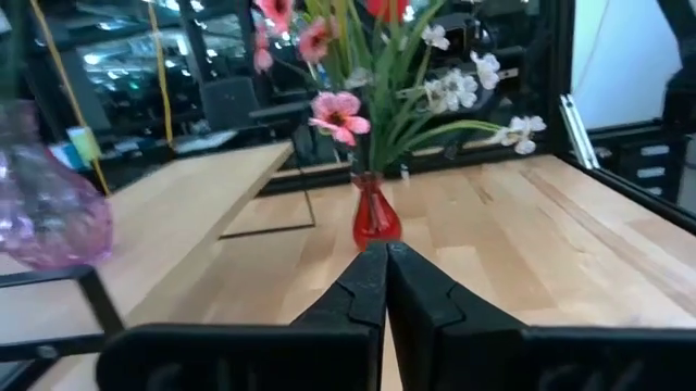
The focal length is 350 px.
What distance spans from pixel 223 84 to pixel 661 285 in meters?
3.19

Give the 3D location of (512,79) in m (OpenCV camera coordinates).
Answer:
(0.225, -0.166, 0.487)

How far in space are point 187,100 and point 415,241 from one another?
3.51 meters

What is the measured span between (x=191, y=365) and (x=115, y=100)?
164.26 inches

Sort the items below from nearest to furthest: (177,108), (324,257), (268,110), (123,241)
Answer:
(123,241) → (324,257) → (268,110) → (177,108)

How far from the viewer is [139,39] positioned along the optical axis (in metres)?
3.23

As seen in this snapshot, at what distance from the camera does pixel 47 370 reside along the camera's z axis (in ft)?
1.24

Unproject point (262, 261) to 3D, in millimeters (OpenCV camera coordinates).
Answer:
(-131, 92, 521)

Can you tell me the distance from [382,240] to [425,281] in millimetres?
398

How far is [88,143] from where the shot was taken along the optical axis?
80.11 inches

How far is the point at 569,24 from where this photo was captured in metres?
0.62

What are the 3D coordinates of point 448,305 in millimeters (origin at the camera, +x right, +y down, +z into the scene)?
(18, 20, 66)

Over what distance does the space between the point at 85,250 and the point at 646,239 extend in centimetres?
54.7

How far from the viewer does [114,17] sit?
315.0cm

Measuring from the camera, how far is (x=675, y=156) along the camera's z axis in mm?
685

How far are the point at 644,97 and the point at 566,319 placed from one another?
11.138ft

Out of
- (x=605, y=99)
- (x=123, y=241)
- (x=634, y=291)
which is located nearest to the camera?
(x=123, y=241)

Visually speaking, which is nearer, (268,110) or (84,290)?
(84,290)

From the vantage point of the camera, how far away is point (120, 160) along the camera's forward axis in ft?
6.88

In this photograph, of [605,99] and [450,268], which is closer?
[450,268]

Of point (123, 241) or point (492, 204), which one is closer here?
point (123, 241)

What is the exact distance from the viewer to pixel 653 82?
2.72m

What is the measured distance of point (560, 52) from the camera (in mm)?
638
